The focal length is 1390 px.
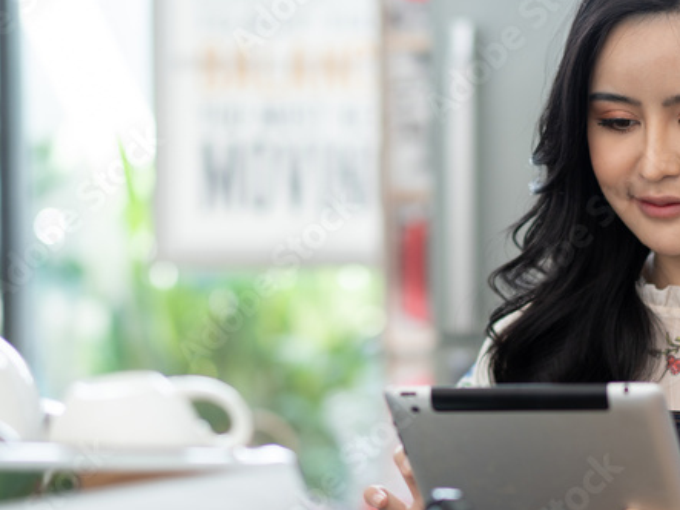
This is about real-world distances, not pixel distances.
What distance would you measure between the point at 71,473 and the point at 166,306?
3521 mm

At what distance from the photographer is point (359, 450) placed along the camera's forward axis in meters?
4.05

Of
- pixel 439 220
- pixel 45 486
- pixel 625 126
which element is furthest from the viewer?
pixel 439 220

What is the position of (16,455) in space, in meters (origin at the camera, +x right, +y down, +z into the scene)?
(-0.15, 0.09, 0.65)

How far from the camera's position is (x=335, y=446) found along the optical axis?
4.13 m

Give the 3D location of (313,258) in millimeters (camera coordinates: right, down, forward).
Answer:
(-69, 11, 3730)

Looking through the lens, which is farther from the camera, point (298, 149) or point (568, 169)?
point (298, 149)

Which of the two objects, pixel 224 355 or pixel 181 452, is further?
pixel 224 355

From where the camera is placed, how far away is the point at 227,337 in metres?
4.16

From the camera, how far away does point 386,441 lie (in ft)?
11.6

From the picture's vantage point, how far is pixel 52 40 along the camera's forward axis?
4007 millimetres

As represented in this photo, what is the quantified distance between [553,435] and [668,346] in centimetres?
44

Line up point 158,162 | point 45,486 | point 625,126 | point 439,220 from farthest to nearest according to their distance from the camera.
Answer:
1. point 158,162
2. point 439,220
3. point 625,126
4. point 45,486

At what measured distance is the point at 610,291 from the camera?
4.35 feet

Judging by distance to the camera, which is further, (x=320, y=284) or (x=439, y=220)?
(x=320, y=284)

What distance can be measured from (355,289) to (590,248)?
9.54 feet

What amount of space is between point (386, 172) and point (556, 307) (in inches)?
75.2

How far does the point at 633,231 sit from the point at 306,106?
8.45 feet

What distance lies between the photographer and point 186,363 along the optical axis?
4.15m

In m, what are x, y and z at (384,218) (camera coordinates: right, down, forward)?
(0.11, -0.09, 3.28)

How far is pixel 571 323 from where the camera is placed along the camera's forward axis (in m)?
1.33

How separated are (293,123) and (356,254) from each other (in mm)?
395

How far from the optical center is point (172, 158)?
375cm
